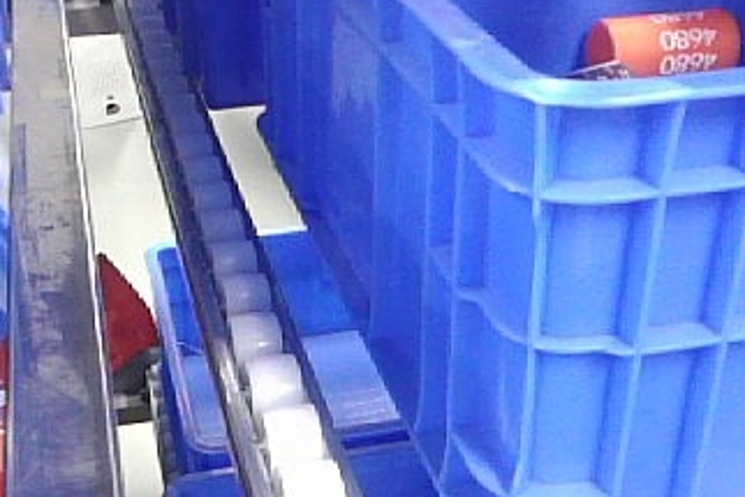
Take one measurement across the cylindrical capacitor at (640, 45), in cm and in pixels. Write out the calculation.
Actual span: about 9.0 cm
Endpoints: (585, 50), (740, 38)
Span in pixels = sqrt((740 - 585)^2 + (50 - 38)^2) = 155 px
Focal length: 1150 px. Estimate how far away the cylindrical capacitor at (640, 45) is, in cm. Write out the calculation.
Distance from the camera = focal length * actual span / span in pixels = 1150 * 9.0 / 155 = 66.8 cm
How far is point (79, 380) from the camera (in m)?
0.411
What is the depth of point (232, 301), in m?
0.507
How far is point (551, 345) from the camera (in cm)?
31.6
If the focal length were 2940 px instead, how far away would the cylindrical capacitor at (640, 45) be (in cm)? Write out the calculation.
Distance from the camera = focal length * actual span / span in pixels = 2940 * 9.0 / 155 = 170.7 cm
